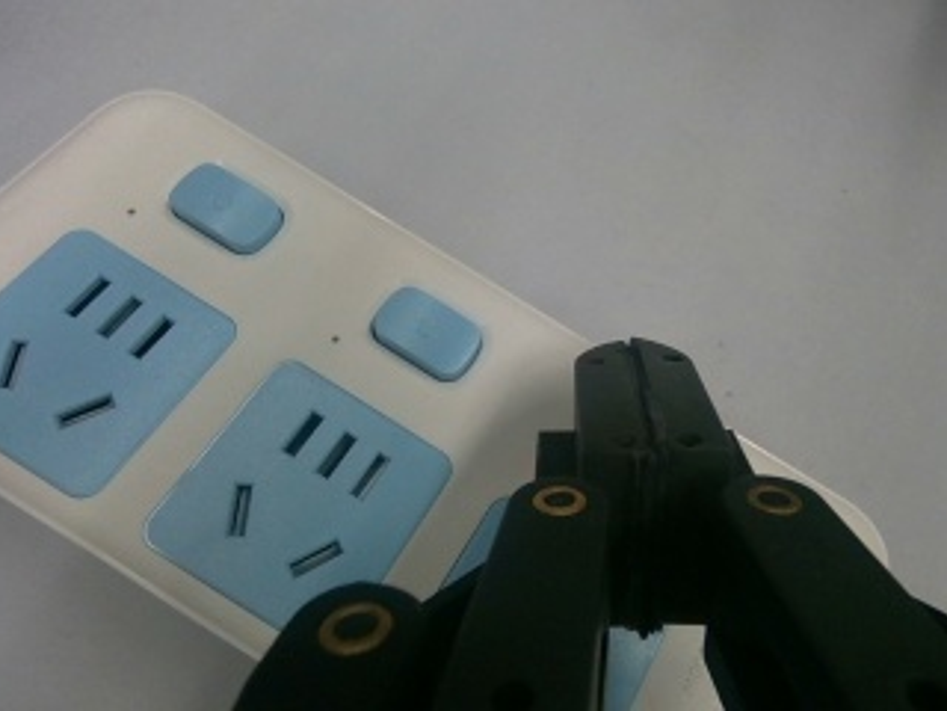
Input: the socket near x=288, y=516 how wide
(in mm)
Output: 34
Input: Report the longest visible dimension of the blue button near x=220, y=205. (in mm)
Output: 19
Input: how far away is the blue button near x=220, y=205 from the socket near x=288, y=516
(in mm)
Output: 57
